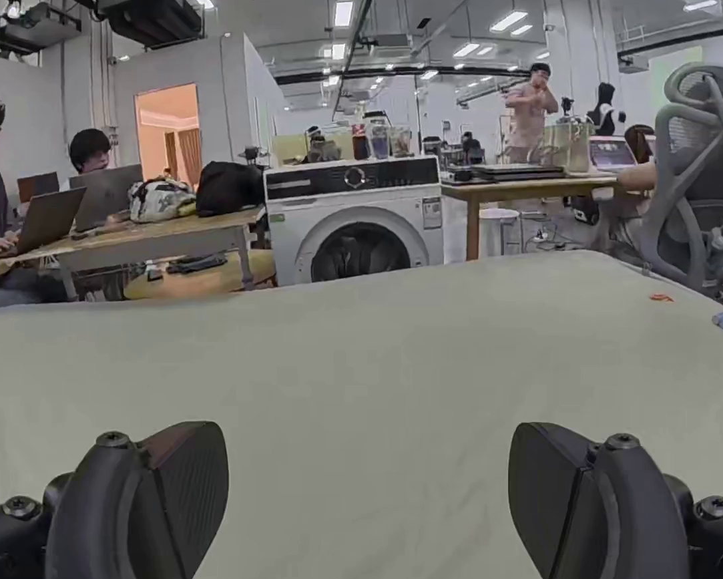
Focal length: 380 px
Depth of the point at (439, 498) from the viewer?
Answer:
314 millimetres
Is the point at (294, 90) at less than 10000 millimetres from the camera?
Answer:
Yep
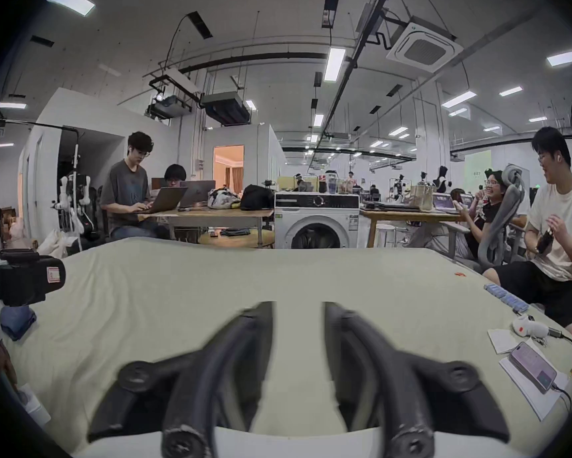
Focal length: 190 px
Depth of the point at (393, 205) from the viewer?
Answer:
1243 millimetres
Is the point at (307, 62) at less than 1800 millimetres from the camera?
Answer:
Nope
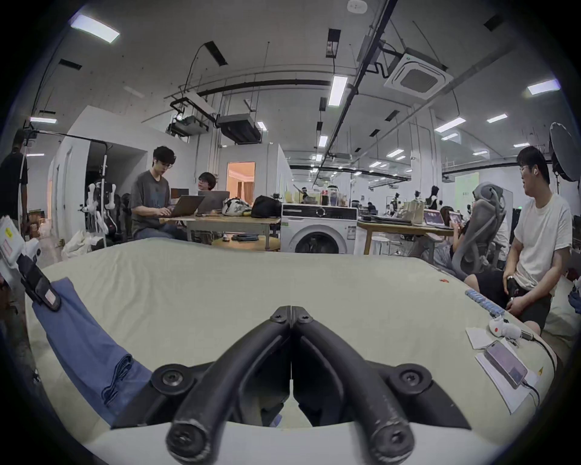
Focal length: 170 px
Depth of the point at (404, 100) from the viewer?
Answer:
4123 millimetres
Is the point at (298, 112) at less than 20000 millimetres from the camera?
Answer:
Yep
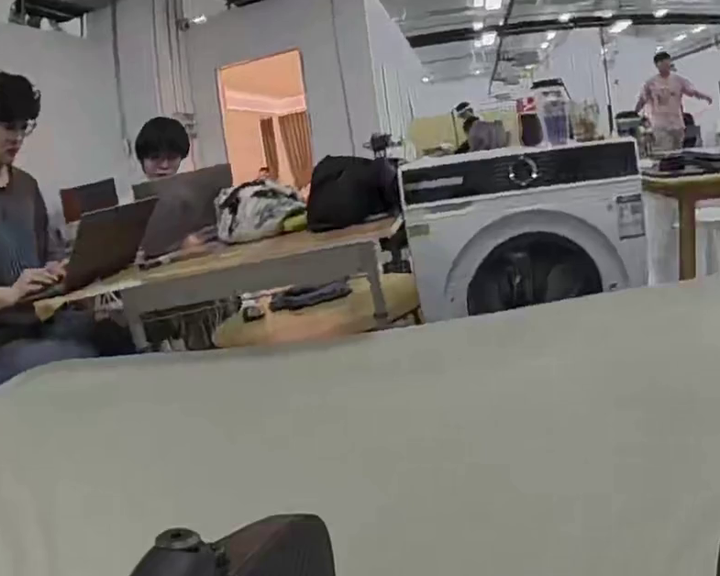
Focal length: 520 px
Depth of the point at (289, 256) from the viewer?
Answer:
1111 millimetres
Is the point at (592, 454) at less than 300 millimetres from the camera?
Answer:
Nope
